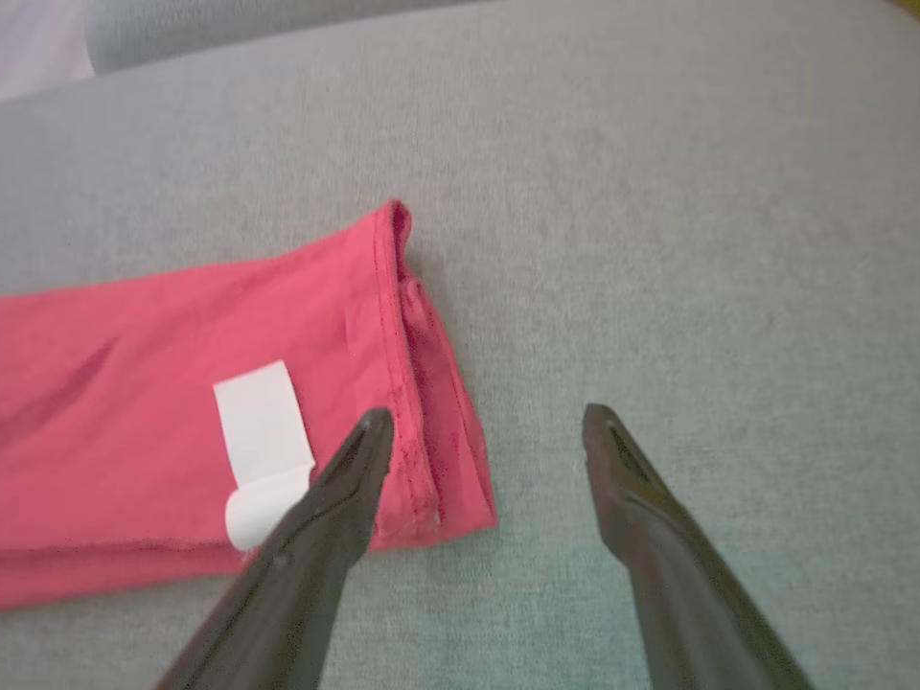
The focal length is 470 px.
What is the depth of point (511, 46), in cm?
25.0
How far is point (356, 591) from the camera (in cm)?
15.6
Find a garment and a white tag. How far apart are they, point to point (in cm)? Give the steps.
Garment: at (106, 383), depth ≈ 16.3 cm
White tag: at (259, 432), depth ≈ 14.9 cm
Gap in the image plane ≈ 6.3 cm
Depth gap = 16.3 − 14.9 = 1.4 cm
Straight-line distance = √(gap in the image plane² + depth gap²) = √(6.3² + 1.4²) = 6.5 cm
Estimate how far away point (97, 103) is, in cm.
27.6
